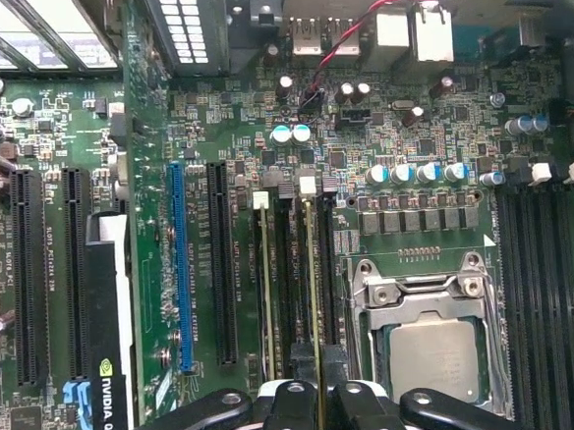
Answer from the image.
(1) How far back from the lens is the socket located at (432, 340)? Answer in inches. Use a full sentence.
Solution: The distance between the lens and the socket located at (432, 340) is 7.2in.
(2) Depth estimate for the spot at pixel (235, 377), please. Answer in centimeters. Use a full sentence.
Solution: Seen from the camera, the spot at pixel (235, 377) lies at a depth of 17.9cm.
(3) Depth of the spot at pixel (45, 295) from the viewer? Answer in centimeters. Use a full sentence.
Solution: The spot at pixel (45, 295) has a depth from the camera of 16.9cm.
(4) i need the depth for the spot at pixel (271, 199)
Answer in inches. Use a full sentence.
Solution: The distance between the lens and the spot at pixel (271, 199) is 7.0in.
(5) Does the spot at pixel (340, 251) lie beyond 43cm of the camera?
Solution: no
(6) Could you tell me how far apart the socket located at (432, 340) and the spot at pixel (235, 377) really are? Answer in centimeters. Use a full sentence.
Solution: The distance of the socket located at (432, 340) from the spot at pixel (235, 377) is about 9.4cm.
